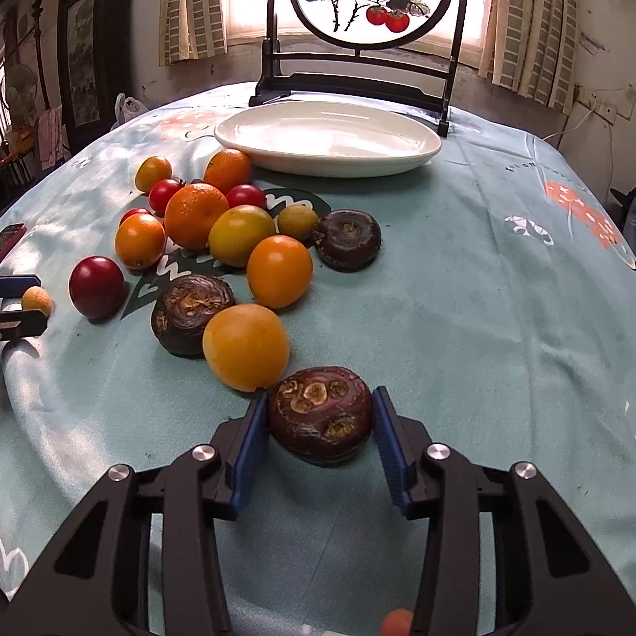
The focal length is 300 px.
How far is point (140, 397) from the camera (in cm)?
12.7
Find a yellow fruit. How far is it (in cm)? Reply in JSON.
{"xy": [240, 228], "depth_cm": 16.4}
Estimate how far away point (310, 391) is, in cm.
11.1
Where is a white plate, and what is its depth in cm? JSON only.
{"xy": [295, 138], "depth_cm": 31.7}
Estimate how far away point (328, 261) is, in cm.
18.4
